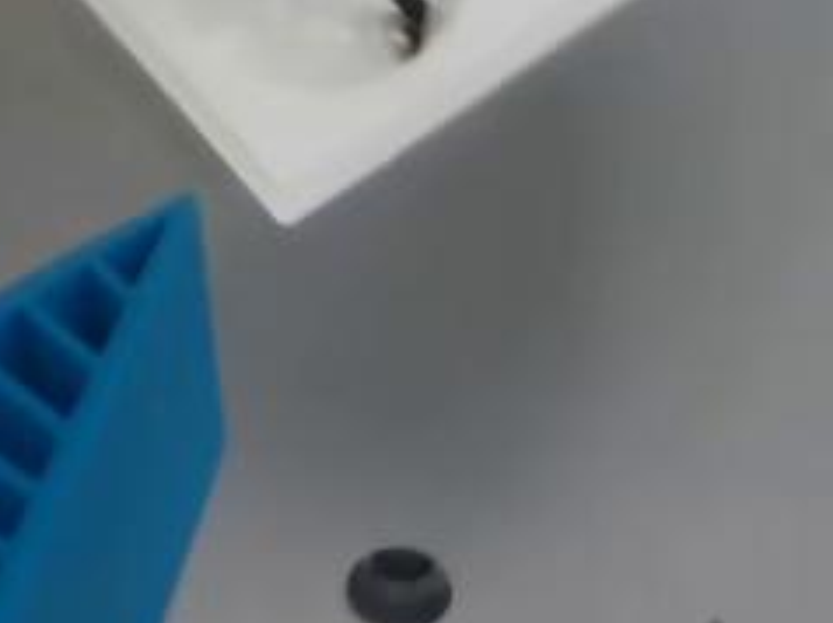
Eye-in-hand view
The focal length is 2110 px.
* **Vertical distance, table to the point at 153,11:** 47 millimeters
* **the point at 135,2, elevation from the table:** 47 millimeters
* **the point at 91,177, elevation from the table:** 0 millimeters
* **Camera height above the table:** 302 millimeters
